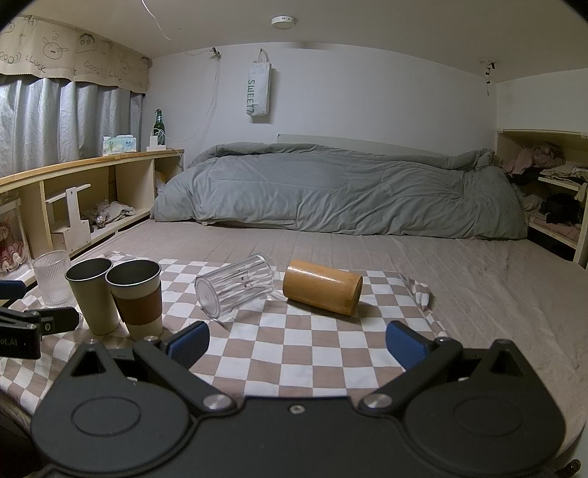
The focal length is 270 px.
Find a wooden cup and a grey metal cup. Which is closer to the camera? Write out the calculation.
Wooden cup: at (313, 284), depth ≈ 43.1 cm
Grey metal cup: at (94, 302), depth ≈ 30.7 cm
Compare the depths: 30.7 < 43.1
Closer to the camera: grey metal cup
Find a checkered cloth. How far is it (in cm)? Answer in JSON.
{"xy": [274, 346], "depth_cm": 36.2}
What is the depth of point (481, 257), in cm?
89.6
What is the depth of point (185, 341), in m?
0.104
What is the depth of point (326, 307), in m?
0.431
